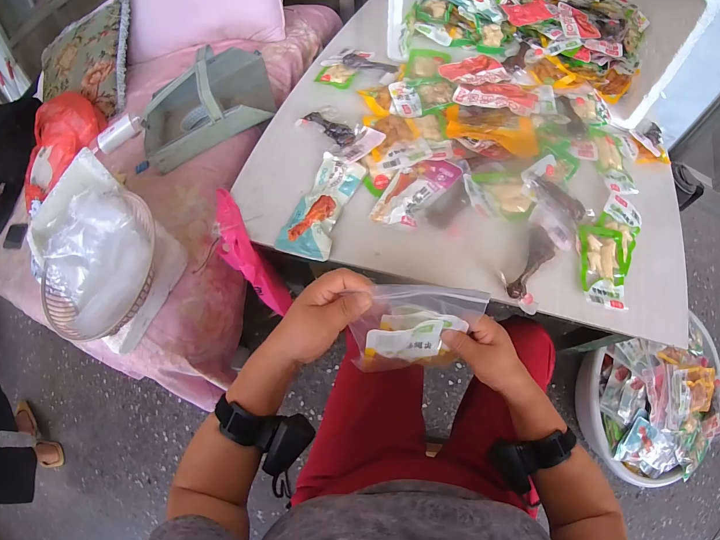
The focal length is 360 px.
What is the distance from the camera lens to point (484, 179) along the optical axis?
19.58 inches

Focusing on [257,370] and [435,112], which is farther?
[435,112]

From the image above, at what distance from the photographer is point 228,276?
25.36 inches

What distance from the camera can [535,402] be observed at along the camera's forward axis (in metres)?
0.318

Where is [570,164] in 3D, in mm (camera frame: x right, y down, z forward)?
(345, -188, 502)

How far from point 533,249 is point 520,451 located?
0.276 meters

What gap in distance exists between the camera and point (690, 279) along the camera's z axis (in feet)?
2.808

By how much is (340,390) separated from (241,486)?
0.202 m

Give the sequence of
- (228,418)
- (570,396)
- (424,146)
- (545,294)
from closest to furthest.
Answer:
(228,418)
(545,294)
(424,146)
(570,396)

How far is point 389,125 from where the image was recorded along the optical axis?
0.542 meters

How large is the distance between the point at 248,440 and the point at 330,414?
178 millimetres

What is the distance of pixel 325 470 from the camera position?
0.433 metres

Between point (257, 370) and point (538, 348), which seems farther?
point (538, 348)

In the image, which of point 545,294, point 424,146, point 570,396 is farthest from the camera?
point 570,396

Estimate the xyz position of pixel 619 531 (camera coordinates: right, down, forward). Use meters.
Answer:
(0.259, 0.277, 0.218)

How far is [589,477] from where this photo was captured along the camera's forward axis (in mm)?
266

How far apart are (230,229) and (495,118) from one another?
1.456 feet

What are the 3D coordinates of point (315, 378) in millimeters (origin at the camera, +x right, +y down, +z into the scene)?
(-121, 275, 882)

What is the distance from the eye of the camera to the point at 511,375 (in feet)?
1.078

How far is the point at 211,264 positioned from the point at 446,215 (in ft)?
1.349

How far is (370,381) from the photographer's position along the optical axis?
439 millimetres

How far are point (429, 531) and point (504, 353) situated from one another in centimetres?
19.6
